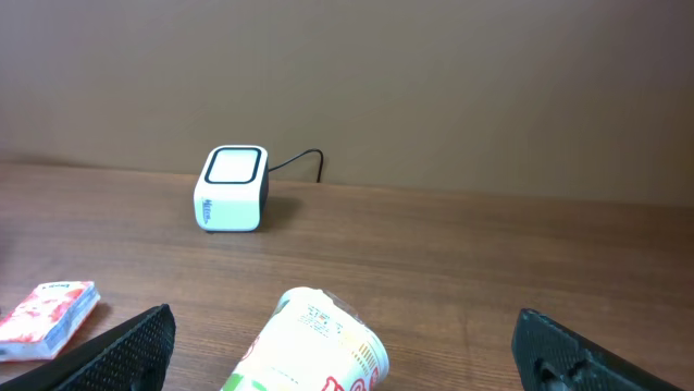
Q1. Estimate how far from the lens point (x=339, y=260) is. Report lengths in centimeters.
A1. approximately 43.8 cm

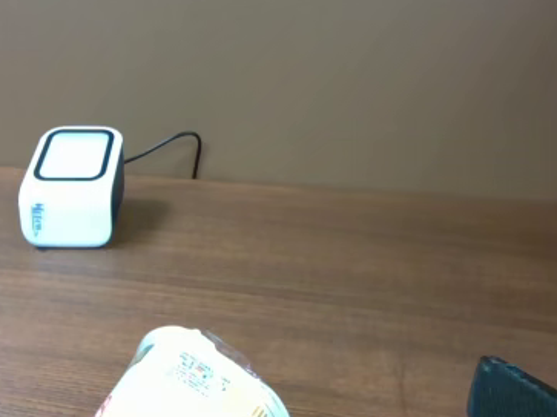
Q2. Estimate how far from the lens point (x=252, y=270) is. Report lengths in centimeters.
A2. approximately 46.8 cm

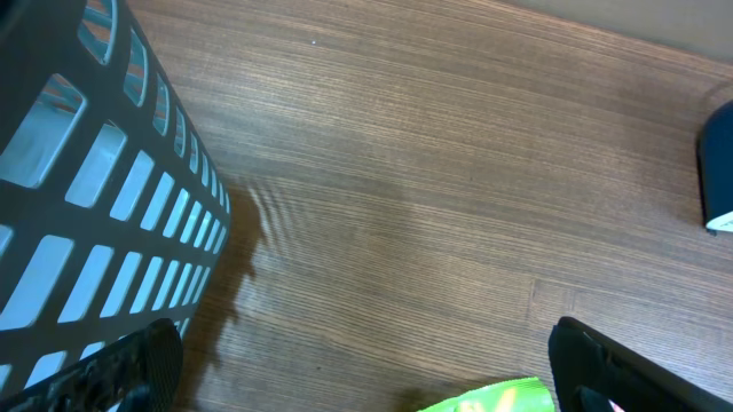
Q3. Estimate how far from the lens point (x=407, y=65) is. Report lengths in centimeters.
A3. approximately 37.5 cm

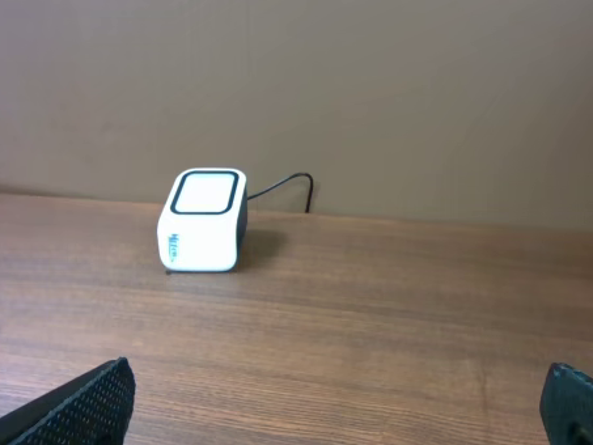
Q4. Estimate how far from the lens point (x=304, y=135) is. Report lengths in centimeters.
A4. approximately 60.9 cm

